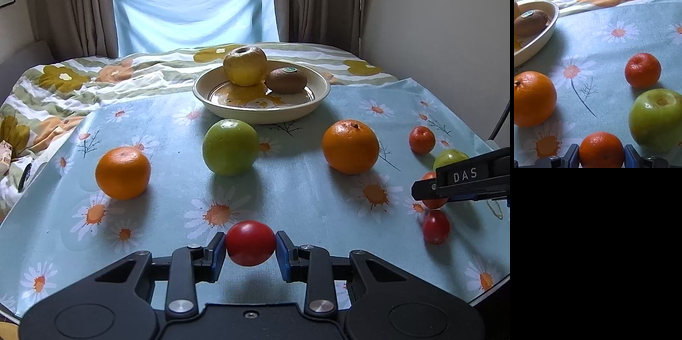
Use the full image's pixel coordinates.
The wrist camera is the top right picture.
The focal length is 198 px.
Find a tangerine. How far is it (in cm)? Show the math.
Pixel: (642, 69)
Endpoints: (627, 81), (658, 60)
Size in the image = sqrt((658 - 627)^2 + (81 - 60)^2) = 37 px
Real size: about 3.9 cm
Depth = focal length * real size / size in the image = 198 * 3.9 / 37 = 20.9 cm
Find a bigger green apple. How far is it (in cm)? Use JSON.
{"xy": [659, 119], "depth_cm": 13.9}
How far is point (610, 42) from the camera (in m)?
0.271
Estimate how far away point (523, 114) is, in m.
0.181
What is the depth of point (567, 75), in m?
0.245
